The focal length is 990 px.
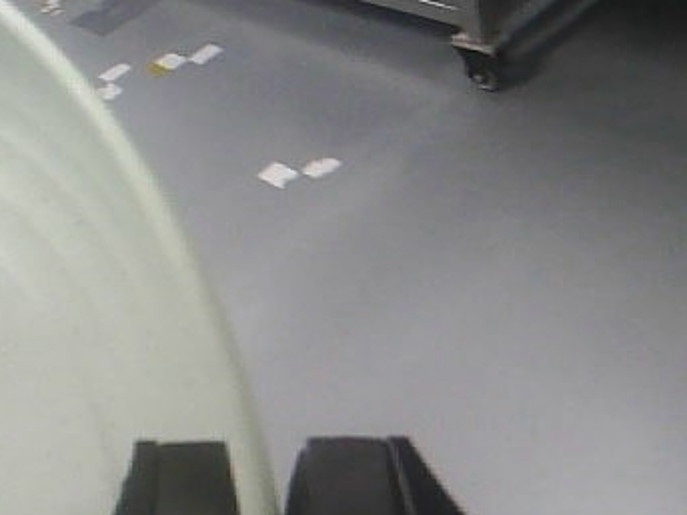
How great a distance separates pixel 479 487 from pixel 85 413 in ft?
3.600

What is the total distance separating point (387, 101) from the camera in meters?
1.875

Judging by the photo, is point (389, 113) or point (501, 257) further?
point (389, 113)

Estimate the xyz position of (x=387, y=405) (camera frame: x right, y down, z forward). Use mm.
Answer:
(58, 200, 1349)

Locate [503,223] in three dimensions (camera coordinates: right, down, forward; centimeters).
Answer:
(24.6, -5.3, 155.6)

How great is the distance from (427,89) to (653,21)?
42.3 centimetres

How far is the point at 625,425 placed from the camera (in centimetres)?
124.5

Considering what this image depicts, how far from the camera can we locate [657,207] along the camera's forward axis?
1.503m

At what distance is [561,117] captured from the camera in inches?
67.48

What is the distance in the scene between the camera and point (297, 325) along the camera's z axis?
1502 mm

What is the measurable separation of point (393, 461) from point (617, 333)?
50.85 inches

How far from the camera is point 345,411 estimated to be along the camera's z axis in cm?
136.1

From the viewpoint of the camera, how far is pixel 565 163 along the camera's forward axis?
162.2 centimetres

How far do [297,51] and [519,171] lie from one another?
0.667 m

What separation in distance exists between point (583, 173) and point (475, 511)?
593 millimetres

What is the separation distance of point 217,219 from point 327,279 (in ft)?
0.941

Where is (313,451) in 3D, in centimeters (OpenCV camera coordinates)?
(-0.4, 2.3, 11.7)

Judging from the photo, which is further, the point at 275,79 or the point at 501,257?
the point at 275,79

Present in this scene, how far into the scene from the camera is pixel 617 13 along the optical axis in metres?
1.897

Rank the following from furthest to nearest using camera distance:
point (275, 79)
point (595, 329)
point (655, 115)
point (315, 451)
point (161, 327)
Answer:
point (275, 79) → point (655, 115) → point (595, 329) → point (161, 327) → point (315, 451)

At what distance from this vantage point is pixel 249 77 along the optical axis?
6.786ft

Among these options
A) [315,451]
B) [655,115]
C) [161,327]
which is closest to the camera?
[315,451]

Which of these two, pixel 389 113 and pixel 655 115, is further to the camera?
pixel 389 113
